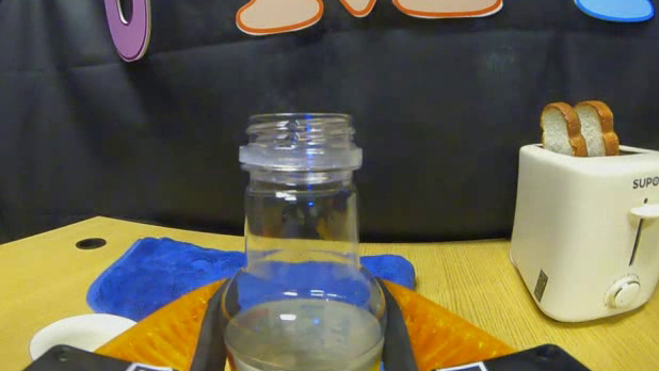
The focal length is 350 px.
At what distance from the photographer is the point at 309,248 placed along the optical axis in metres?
0.110

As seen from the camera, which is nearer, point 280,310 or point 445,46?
point 280,310

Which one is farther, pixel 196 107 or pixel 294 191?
pixel 196 107

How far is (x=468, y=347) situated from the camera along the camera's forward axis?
0.310ft

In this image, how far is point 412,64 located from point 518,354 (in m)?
0.426

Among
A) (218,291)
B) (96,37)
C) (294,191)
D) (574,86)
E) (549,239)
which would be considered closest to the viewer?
(294,191)

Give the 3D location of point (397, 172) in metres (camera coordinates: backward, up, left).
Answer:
(-0.482, 0.020, -0.098)

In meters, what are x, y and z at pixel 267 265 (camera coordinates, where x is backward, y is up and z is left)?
(-0.112, -0.032, 0.021)

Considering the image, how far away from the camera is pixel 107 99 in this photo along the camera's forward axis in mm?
533

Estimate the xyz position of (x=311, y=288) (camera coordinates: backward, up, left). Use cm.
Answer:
(-11.1, -4.0, 0.6)

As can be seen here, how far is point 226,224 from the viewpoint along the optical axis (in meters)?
0.572

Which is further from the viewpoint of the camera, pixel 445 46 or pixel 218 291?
pixel 445 46

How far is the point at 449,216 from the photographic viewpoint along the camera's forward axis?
496 mm

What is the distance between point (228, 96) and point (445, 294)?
437mm

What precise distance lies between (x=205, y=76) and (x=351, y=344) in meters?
0.503

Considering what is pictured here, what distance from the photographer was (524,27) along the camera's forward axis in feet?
1.216

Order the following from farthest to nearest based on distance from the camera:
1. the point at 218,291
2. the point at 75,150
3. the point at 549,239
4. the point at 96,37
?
the point at 75,150 → the point at 96,37 → the point at 549,239 → the point at 218,291

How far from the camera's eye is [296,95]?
0.469 m

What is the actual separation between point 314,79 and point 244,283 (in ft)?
1.310

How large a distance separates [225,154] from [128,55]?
0.275 metres

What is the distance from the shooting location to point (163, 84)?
49.7cm

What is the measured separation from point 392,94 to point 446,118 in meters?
0.084

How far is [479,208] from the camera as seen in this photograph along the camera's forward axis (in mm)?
481
